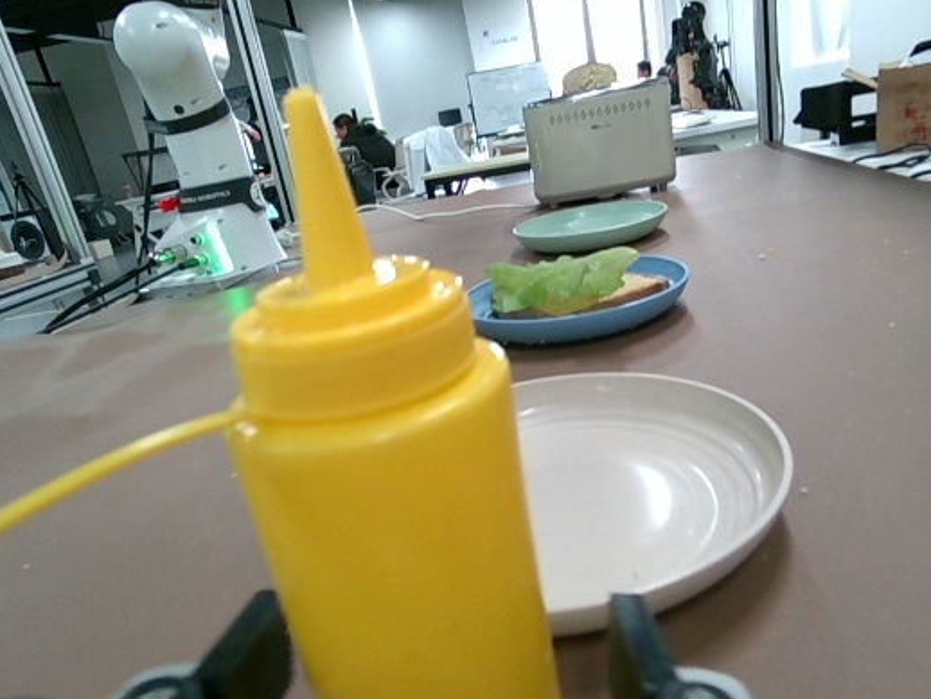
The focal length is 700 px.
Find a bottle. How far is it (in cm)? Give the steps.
Location: (398, 545)
Endpoints: (238, 472), (515, 428)
Size in the image = sqrt((515 - 238)^2 + (472 - 428)^2) = 280 px
Real size: about 4.3 cm
Depth = focal length * real size / size in the image = 700 * 4.3 / 280 = 10.8 cm
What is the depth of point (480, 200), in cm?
150.5
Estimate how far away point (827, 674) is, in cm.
20.5
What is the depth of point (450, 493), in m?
0.101
